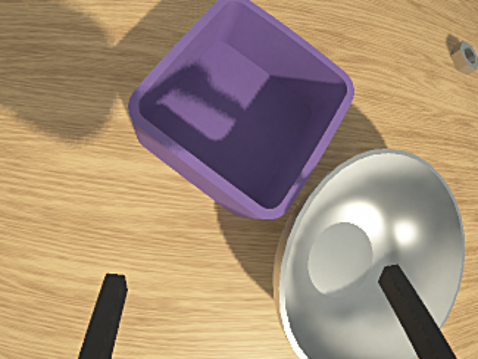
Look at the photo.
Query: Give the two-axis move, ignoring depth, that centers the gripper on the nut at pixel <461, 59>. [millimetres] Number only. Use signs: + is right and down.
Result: (259, -76)
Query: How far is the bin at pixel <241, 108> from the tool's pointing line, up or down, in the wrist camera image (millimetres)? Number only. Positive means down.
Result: -29
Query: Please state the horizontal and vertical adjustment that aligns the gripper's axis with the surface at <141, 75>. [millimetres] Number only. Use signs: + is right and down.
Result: (-67, -52)
